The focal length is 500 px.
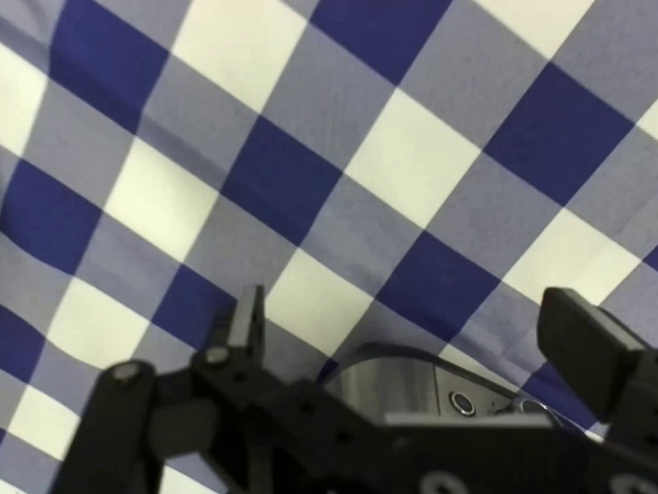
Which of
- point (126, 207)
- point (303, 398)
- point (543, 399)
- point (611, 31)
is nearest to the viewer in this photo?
point (303, 398)

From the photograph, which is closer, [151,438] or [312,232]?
[151,438]

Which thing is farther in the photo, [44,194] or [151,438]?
[44,194]

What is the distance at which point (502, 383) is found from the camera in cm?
26.3

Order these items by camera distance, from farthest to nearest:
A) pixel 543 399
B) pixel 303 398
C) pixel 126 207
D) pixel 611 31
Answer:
pixel 543 399 > pixel 126 207 > pixel 611 31 > pixel 303 398

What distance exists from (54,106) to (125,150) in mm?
37

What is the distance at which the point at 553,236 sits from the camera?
232 mm

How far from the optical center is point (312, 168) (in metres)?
0.227

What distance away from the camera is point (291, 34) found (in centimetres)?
20.6

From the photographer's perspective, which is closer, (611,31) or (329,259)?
(611,31)

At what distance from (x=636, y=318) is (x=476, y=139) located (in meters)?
0.118

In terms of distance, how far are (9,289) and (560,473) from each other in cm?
27.3

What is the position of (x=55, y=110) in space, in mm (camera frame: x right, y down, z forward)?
(-124, -62, 224)

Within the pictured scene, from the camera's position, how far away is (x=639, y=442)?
8.5 centimetres

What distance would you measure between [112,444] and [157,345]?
0.191 meters

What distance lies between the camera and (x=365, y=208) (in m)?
0.232

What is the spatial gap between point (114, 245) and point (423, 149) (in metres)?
0.156

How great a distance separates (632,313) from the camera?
0.799ft

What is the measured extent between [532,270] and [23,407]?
29.4 cm

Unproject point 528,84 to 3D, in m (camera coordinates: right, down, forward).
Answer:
(0.080, -0.066, 0.208)

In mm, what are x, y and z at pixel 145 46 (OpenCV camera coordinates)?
(-78, -85, 211)

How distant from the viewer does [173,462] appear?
0.981 feet

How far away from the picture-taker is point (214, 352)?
0.115 m
